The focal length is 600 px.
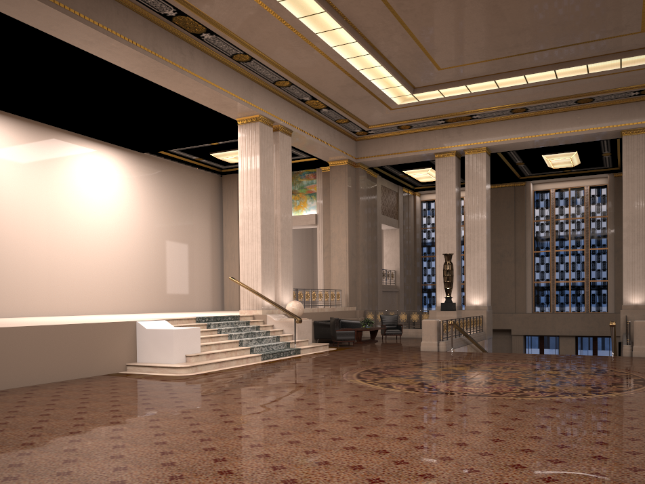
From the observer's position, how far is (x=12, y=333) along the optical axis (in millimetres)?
9316

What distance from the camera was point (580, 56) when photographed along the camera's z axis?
15718mm

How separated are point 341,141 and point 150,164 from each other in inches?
259

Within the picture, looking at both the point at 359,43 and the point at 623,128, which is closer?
the point at 359,43

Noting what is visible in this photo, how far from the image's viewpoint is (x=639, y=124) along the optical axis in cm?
1808

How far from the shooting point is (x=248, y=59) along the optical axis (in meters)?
15.2

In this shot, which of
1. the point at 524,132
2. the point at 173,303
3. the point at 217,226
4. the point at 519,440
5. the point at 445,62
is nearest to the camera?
the point at 519,440

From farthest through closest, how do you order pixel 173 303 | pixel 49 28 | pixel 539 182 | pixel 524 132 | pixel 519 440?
pixel 539 182, pixel 173 303, pixel 524 132, pixel 49 28, pixel 519 440

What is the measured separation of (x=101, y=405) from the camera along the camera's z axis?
24.9 ft

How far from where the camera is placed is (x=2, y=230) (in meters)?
15.7

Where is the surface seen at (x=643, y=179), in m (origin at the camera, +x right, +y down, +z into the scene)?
(9.55, -1.83, 18.03)

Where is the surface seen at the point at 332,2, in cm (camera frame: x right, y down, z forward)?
(20, -487, 1288)

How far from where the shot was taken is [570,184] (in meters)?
25.8

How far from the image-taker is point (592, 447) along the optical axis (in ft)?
16.7

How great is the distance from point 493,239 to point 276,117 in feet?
43.2

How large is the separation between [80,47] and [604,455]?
11726mm

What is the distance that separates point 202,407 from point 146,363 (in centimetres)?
462

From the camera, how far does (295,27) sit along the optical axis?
13.7m

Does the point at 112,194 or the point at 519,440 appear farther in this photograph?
the point at 112,194

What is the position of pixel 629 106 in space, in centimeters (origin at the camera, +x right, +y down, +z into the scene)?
(913, -400, 1825)

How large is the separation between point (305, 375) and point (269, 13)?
761 centimetres

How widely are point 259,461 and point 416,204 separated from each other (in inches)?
953

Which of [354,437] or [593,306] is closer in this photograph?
[354,437]
